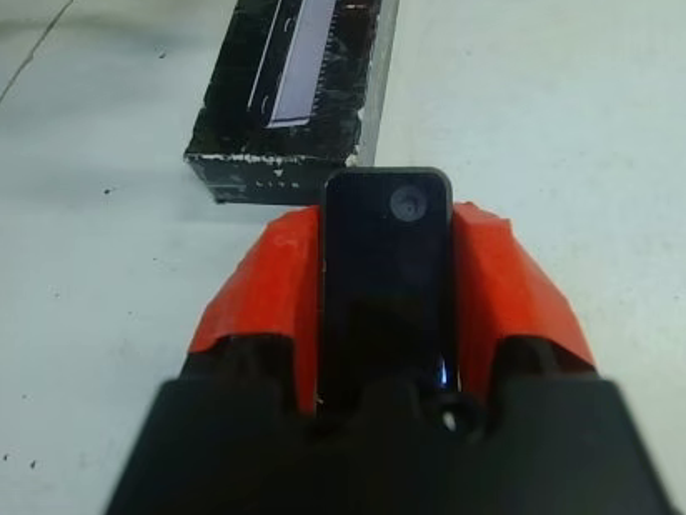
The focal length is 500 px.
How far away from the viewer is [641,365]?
12.7 centimetres

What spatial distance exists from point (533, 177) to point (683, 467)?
0.302 ft

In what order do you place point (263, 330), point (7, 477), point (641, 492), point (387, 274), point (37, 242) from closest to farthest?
point (641, 492), point (263, 330), point (387, 274), point (7, 477), point (37, 242)

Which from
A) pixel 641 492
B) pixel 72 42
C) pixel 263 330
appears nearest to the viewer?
pixel 641 492

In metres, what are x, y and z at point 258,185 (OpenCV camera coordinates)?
(-0.027, -0.023, 0.162)

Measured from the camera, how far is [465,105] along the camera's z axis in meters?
0.177

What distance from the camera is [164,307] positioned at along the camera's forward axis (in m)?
0.162

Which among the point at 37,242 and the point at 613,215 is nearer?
the point at 613,215

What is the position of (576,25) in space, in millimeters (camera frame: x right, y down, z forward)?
(90, -89, 185)

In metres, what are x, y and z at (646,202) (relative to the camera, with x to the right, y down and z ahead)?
(0.094, -0.017, 0.148)

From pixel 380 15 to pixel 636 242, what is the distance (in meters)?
0.113

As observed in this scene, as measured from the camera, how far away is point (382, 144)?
0.176 meters

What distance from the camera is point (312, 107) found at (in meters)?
0.155

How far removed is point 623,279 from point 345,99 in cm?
9.9

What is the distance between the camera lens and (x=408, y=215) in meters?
0.108

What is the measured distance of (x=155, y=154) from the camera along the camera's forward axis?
192 millimetres

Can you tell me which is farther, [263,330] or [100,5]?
[100,5]

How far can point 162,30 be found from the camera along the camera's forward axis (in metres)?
0.225

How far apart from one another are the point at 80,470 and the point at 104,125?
0.421ft

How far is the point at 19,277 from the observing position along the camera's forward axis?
178 millimetres

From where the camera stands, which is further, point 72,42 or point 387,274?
point 72,42

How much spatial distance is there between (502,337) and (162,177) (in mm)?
150

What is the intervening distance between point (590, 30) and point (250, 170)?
13.9 cm
